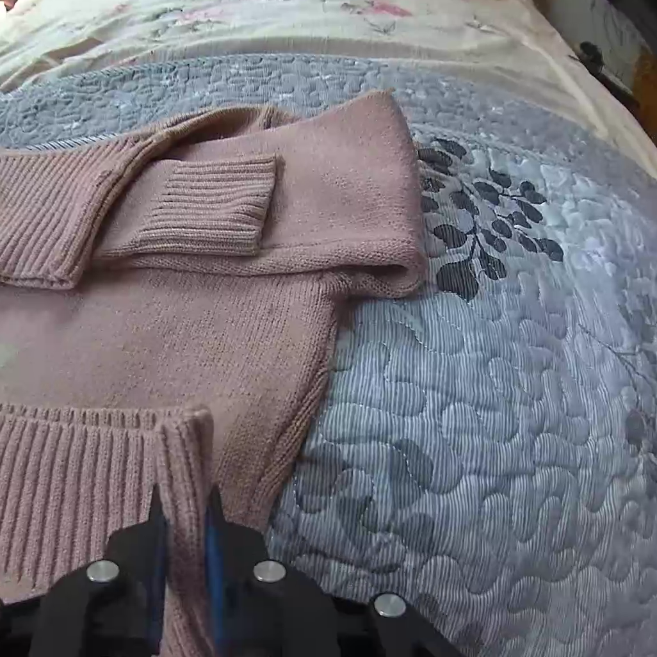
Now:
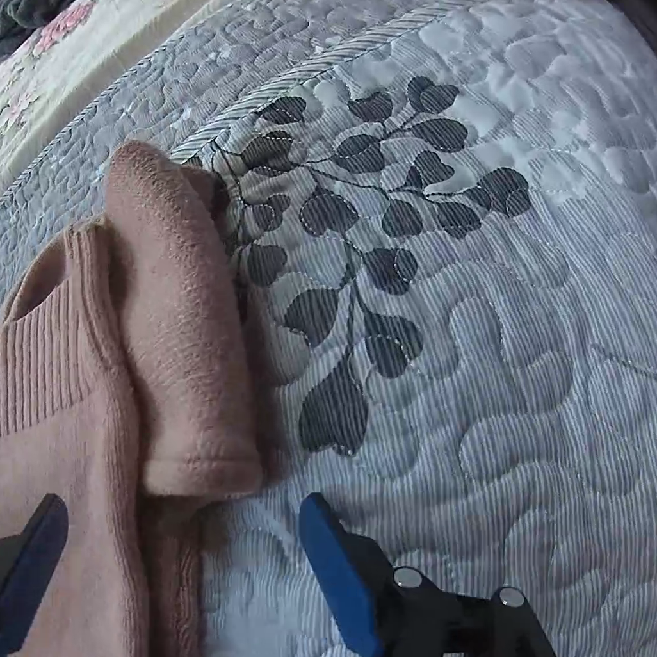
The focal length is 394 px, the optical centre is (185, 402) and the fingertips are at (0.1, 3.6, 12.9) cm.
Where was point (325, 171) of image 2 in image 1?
[467, 186]
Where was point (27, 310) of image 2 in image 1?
[197, 132]
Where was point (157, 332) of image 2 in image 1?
[374, 185]
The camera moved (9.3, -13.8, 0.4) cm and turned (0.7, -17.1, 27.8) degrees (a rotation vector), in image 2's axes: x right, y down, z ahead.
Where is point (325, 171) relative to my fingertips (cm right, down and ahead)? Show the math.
Same point in image 1: (467, 186)
Lens distortion: too large to triangulate
Estimated depth ≈ 13.4 cm
Right of the camera ≈ 5.8 cm
Down from the camera ≈ -9.5 cm
Offset = (right, down, depth) - fingertips = (5.8, -9.5, 13.4) - (0.1, 3.6, 12.9) = (5.7, -13.1, 0.5) cm
Would closing now pinch that exact spot? no
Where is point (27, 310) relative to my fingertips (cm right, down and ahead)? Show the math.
Same point in image 1: (197, 132)
Lens distortion: too large to triangulate
Estimated depth ≈ 25.1 cm
Right of the camera ≈ -10.9 cm
Down from the camera ≈ -6.4 cm
Offset = (right, down, depth) - fingertips = (-10.9, -6.4, 25.1) - (0.1, 3.6, 12.9) = (-11.0, -10.0, 12.2) cm
Would closing now pinch that exact spot? no
